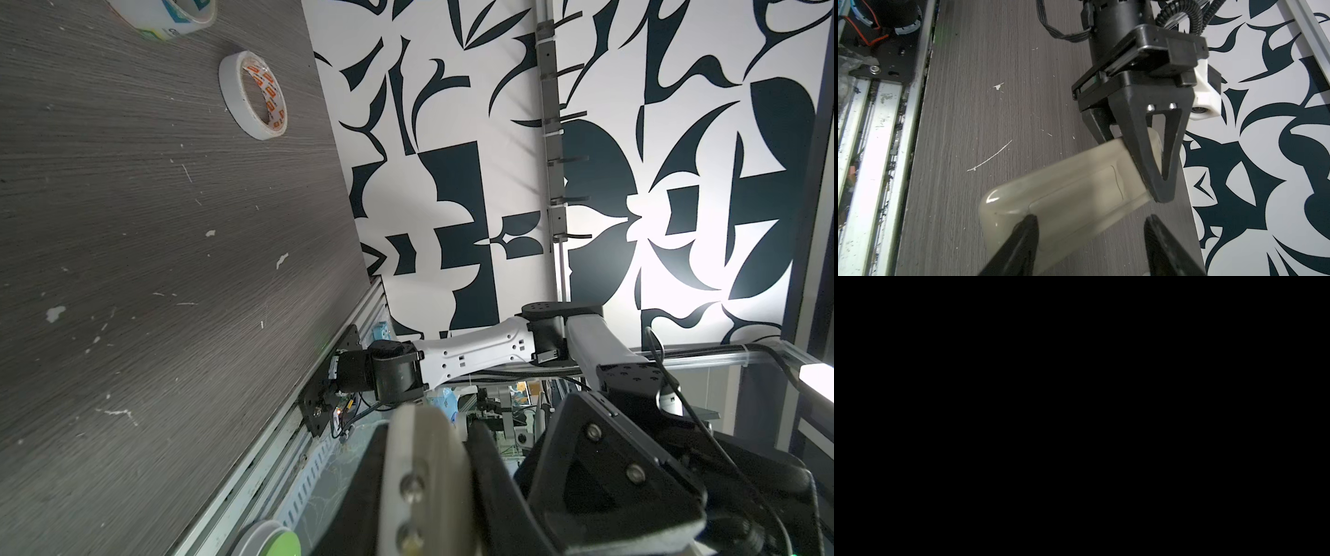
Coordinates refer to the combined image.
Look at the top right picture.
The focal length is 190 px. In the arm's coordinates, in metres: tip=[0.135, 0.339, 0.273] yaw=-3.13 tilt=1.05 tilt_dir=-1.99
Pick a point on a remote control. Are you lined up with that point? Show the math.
Remote control: pixel (1068, 201)
Going straight down, the gripper lands at: (1073, 222)
Gap right in the picture ≈ -0.004 m
Gap up in the picture ≈ 0.010 m
Picture right, in the arm's axes = (cos(yaw), sin(yaw)) = (cos(-3.13), sin(-3.13)) = (-1.000, -0.012)
Picture up, in the arm's axes = (-sin(yaw), cos(yaw)) = (0.012, -1.000)
Move = gap right × picture right + gap up × picture up = -0.004 × (-1.000, -0.012) + 0.010 × (0.012, -1.000) = (0.004, -0.010) m
Goal = tip + move = (0.135, 0.339) + (0.004, -0.010) = (0.139, 0.329) m
Distance to move = √(0.004² + (-0.010)²) = 0.011 m
Lined up (within 0.02 m)? 0.011 < 0.02, so yes
